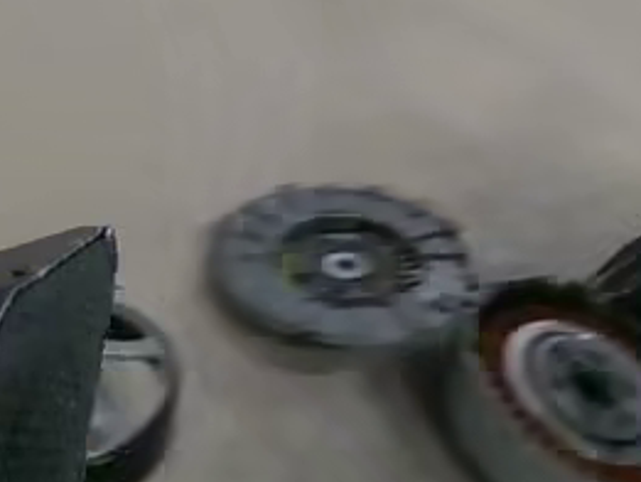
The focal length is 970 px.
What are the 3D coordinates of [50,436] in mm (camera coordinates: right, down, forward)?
(-23, 17, 85)

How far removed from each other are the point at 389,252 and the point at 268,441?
8.4 centimetres

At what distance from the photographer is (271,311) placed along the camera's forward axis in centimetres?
29.4

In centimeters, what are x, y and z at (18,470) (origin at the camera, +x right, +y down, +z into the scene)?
(-2.4, 1.8, 7.7)

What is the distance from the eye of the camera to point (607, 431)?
0.277 metres

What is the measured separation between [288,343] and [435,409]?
0.161 ft

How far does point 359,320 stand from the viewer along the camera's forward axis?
0.972 feet

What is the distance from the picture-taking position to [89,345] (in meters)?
0.097

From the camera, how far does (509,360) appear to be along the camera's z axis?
0.941ft

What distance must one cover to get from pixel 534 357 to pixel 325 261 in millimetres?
73

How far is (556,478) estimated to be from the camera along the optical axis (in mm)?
263

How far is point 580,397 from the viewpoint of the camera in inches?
11.16

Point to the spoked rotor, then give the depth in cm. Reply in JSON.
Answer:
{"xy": [124, 409], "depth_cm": 24.4}

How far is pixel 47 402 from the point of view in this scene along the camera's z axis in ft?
0.278

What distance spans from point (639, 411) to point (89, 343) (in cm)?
22.7
